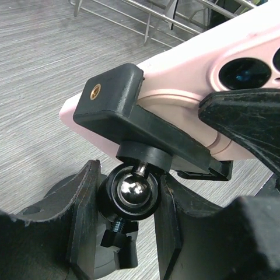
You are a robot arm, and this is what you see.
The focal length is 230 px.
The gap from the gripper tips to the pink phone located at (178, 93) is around 2.8in.
